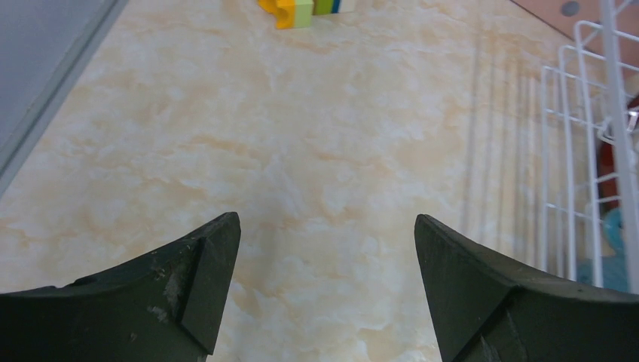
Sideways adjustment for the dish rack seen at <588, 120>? Right 30.8 centimetres
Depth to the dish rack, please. 37.6 centimetres
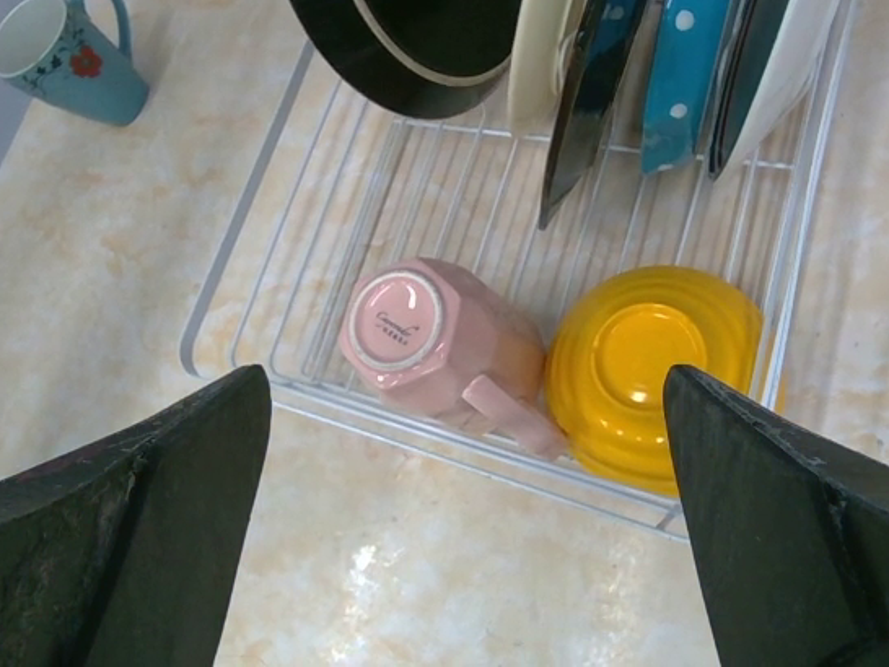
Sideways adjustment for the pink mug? Left 1.6 centimetres
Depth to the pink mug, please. 31.4 centimetres
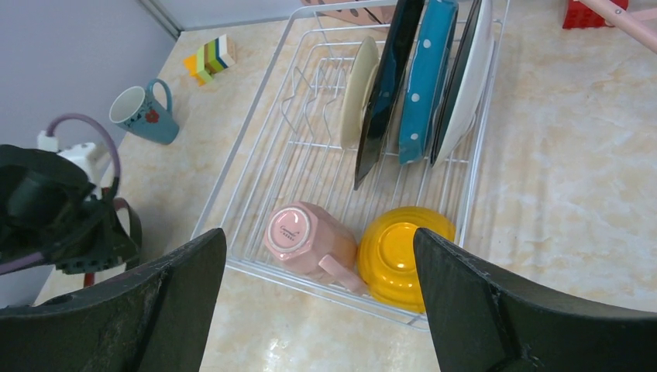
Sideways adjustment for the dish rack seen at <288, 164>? Left 6.1 centimetres
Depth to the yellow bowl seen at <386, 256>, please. 36.2 centimetres
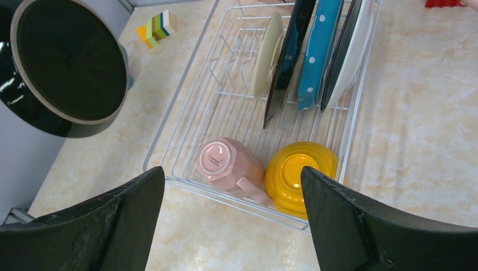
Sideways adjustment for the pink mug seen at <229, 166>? Left 0.8 centimetres
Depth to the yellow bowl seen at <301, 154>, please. 35.8 centimetres
